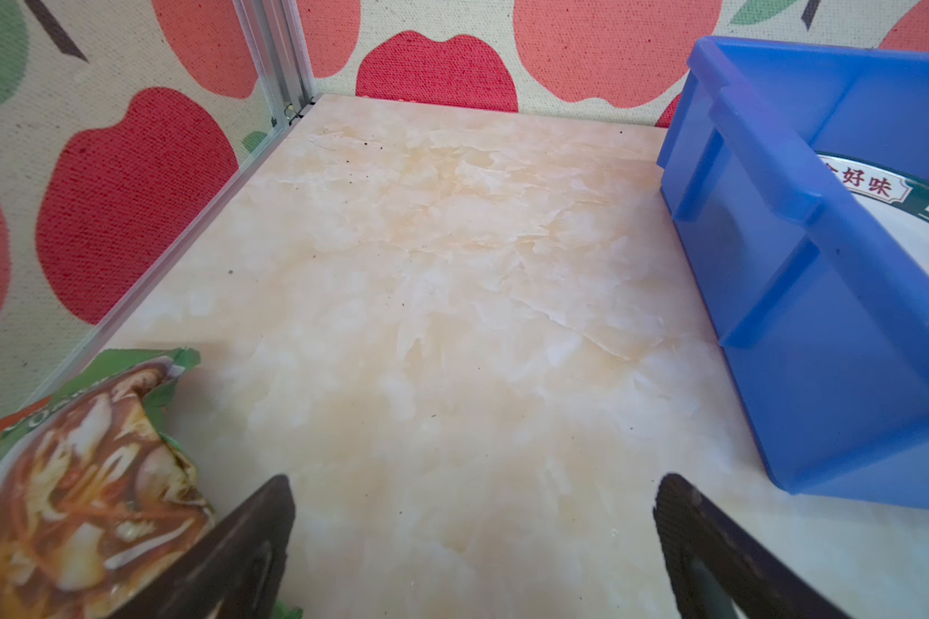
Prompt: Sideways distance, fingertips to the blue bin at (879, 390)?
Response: Just about 12.6 cm right.

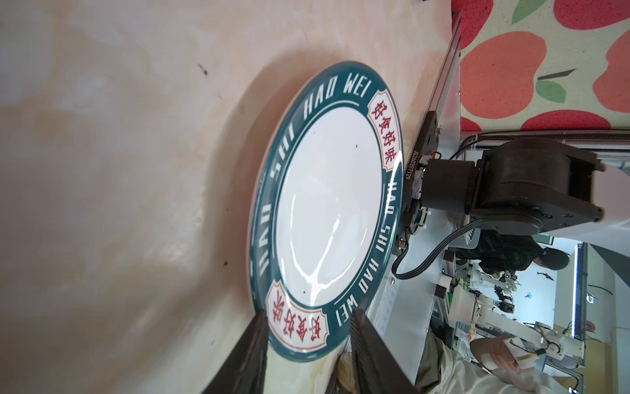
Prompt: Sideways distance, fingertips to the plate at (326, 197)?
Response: Just about 1.2 cm right.

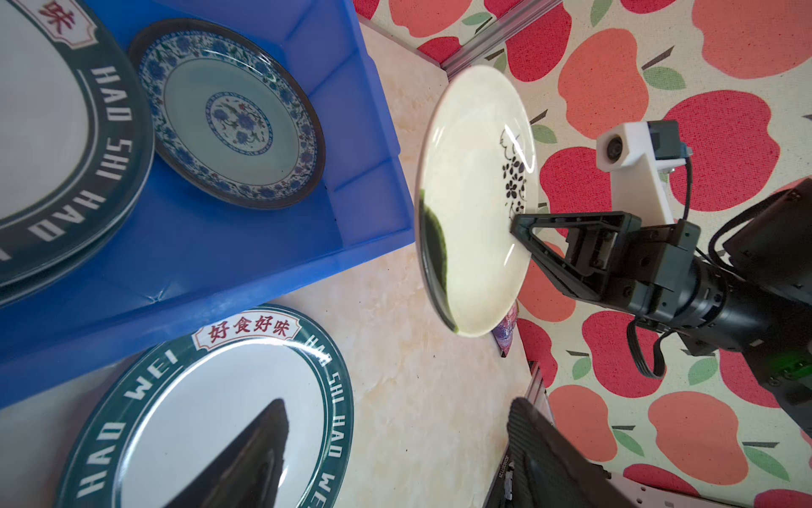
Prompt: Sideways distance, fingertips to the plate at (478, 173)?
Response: Just about 5.4 cm right.

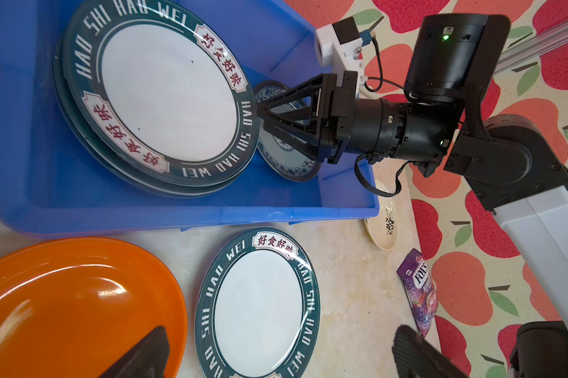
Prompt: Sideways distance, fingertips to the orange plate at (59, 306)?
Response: Just about 15.9 cm left.

